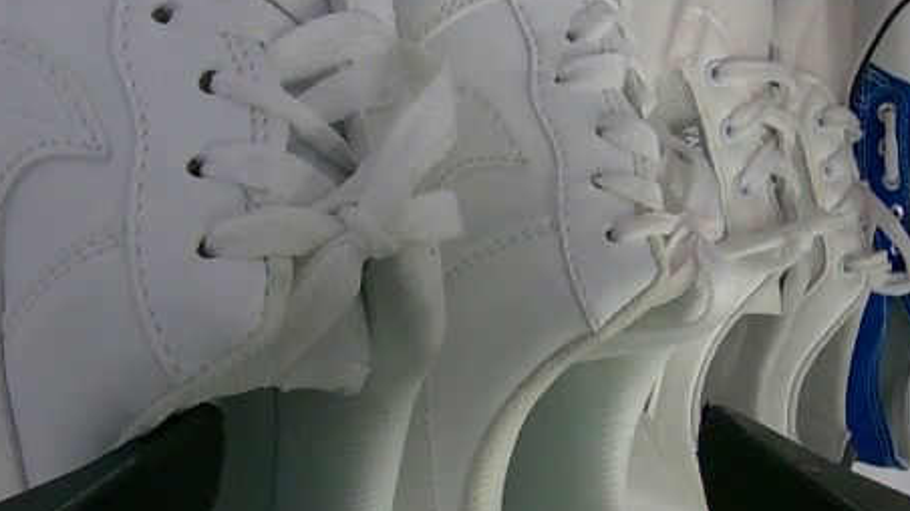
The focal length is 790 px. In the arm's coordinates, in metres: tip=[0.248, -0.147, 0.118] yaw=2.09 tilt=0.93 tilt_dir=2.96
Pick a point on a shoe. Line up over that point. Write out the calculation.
Shoe: pixel (166, 135)
Spot straight below the gripper: (412, 411)
Offset right in the image ≈ -0.045 m
Offset up in the image ≈ 0.053 m
Image right, in the arm's axes = (cos(yaw), sin(yaw)) = (cos(2.09), sin(2.09)) = (-0.496, 0.868)
Image up, in the arm's axes = (-sin(yaw), cos(yaw)) = (-0.868, -0.496)
Move = offset right * image right + offset up * image up = -0.045 * (-0.496, 0.868) + 0.053 * (-0.868, -0.496) = (-0.024, -0.065) m
Goal = tip + move = (0.248, -0.147) + (-0.024, -0.065) = (0.224, -0.212) m
Distance to move = sqrt((-0.024)^2 + (-0.065)^2) = 0.069 m
Lined up to begin with (within 0.02 m)? 0.069 >= 0.02, so no
